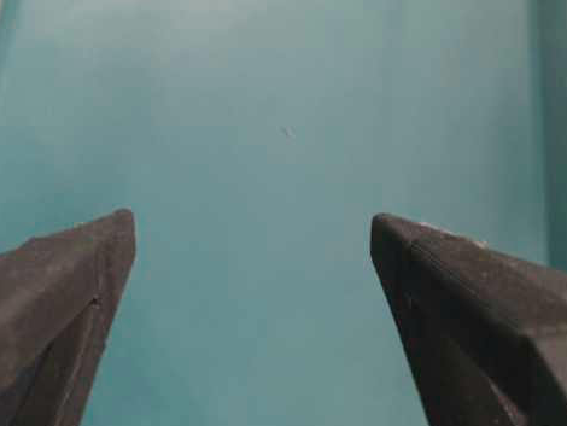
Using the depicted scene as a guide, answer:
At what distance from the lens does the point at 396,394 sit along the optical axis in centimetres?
26.5

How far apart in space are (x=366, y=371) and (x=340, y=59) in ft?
0.41

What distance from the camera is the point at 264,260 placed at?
10.94 inches

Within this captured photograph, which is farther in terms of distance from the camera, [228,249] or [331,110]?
[331,110]

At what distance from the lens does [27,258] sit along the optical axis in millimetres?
129

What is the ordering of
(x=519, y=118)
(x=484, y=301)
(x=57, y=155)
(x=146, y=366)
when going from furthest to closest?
1. (x=519, y=118)
2. (x=57, y=155)
3. (x=146, y=366)
4. (x=484, y=301)

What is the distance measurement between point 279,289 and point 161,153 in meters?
0.07

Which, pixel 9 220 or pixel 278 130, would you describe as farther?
pixel 278 130

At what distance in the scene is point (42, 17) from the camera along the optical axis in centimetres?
30.6

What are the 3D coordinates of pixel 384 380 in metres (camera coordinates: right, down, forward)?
(0.034, 0.057, 0.266)

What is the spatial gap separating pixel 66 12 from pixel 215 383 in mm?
161

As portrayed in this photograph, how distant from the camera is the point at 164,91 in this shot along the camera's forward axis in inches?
11.77

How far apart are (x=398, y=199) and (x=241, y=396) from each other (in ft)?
0.31

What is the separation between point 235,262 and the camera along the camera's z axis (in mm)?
276

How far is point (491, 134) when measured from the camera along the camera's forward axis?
30.5 centimetres

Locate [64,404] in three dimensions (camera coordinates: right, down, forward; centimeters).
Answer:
(-3.5, 3.1, 12.2)

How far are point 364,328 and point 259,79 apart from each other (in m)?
0.11

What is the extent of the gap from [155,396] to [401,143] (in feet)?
0.43

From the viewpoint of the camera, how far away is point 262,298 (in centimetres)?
27.3

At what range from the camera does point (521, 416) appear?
0.10 metres

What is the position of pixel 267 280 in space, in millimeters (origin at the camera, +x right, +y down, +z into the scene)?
(-6, 24, 275)

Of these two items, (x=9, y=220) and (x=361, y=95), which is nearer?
(x=9, y=220)

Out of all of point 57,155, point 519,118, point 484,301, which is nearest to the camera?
point 484,301
